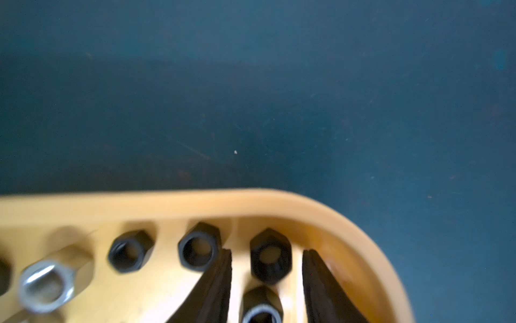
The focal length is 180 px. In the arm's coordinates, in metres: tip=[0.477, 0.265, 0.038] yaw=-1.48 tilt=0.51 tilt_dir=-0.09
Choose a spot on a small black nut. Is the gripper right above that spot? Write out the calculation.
Small black nut: at (199, 246)
Spot straight below the gripper: (261, 258)
Error right in the image ≈ -0.034 m
Error up in the image ≈ 0.005 m
Image right, in the arm's axes = (cos(yaw), sin(yaw)) = (cos(-1.48), sin(-1.48)) = (0.091, -0.996)
Image up, in the arm's axes = (-sin(yaw), cos(yaw)) = (0.996, 0.091)
Move = error right × image right + error up × image up = -0.034 × (0.091, -0.996) + 0.005 × (0.996, 0.091) = (0.002, 0.034) m
New position = tip + move = (0.477, 0.265) + (0.002, 0.034) = (0.479, 0.299) m
Length of the move = √(0.002² + 0.034²) = 0.034 m
Lined up (within 0.02 m)? 0.034 ≥ 0.02, so no
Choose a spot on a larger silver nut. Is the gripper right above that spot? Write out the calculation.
Larger silver nut: at (54, 279)
Spot straight below the gripper: (261, 258)
Error right in the image ≈ -0.103 m
Error up in the image ≈ -0.006 m
Image right, in the arm's axes = (cos(yaw), sin(yaw)) = (cos(-1.48), sin(-1.48)) = (0.091, -0.996)
Image up, in the arm's axes = (-sin(yaw), cos(yaw)) = (0.996, 0.091)
Move = error right × image right + error up × image up = -0.103 × (0.091, -0.996) + (-0.006) × (0.996, 0.091) = (-0.015, 0.102) m
New position = tip + move = (0.477, 0.265) + (-0.015, 0.102) = (0.462, 0.367) m
Length of the move = √((-0.015)² + 0.102²) = 0.103 m
Lined up (within 0.02 m)? 0.103 ≥ 0.02, so no
